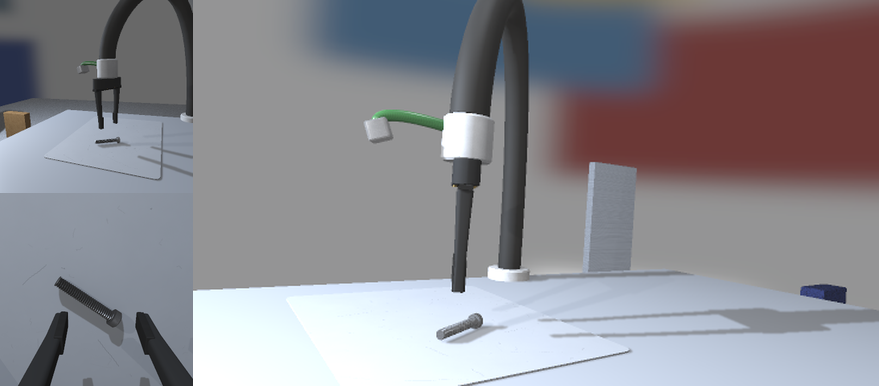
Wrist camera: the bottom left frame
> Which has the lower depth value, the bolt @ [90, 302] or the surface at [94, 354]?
the bolt @ [90, 302]
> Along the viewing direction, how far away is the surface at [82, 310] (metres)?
around 0.251 m
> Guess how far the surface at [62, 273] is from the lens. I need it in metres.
around 0.233 m
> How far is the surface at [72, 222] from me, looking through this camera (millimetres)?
around 213 mm
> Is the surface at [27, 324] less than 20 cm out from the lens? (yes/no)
no
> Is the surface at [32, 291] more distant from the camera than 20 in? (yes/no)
no
